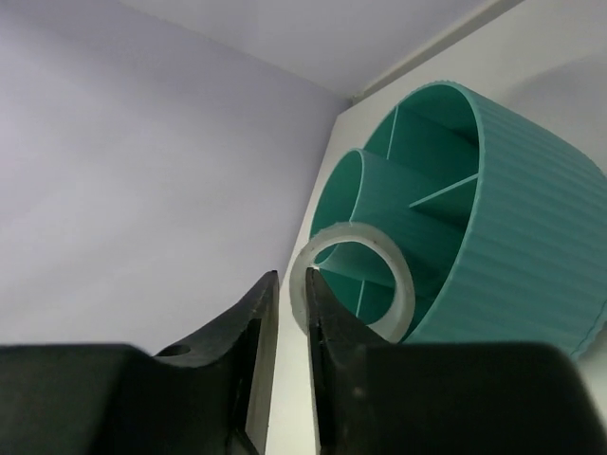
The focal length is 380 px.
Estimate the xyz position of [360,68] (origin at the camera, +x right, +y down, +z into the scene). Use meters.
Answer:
(0.088, -0.256, 0.592)

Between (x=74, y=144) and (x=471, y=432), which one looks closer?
(x=471, y=432)

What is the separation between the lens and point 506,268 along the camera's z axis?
12.9 centimetres

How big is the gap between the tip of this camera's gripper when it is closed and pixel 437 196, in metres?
0.067

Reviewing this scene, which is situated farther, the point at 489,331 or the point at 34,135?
the point at 34,135

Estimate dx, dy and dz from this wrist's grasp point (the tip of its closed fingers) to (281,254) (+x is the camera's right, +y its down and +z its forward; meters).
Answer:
(-0.043, 0.030, 0.603)

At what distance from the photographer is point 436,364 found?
0.033m

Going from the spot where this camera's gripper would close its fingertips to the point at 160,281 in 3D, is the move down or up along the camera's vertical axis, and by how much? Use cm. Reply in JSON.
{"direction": "down", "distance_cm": 7.7}

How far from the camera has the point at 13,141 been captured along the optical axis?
2.077ft

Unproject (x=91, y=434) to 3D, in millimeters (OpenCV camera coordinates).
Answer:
(-17, 17, 30)

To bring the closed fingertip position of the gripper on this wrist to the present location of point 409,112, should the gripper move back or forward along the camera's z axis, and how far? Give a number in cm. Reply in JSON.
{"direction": "forward", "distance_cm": 6.4}

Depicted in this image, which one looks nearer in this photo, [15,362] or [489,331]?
[15,362]

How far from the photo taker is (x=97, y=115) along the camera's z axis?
656mm

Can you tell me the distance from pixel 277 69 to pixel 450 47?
409 mm

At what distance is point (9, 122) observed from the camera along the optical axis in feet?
2.062

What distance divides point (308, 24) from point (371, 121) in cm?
16.0

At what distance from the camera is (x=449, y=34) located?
1.353 feet

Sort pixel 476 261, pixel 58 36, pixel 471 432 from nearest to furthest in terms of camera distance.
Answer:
pixel 471 432
pixel 476 261
pixel 58 36

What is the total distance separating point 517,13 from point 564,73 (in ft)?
0.328

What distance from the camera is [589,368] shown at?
0.158 metres

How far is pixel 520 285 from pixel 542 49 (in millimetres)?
201

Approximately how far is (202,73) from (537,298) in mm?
690

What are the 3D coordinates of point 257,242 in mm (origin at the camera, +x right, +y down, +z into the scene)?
(-94, 24, 740)

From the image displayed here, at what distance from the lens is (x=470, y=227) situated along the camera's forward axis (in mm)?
124

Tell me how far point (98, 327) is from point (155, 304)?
109 millimetres

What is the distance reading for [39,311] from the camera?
667mm

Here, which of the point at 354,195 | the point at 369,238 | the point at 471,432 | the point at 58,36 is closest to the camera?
the point at 471,432
